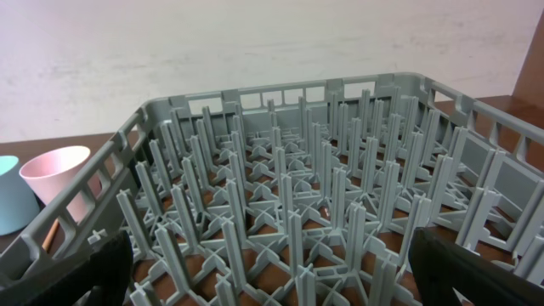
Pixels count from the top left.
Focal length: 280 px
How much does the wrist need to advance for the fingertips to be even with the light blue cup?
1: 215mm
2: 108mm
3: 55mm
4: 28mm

1: 215mm

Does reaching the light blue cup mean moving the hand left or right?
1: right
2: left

2: left

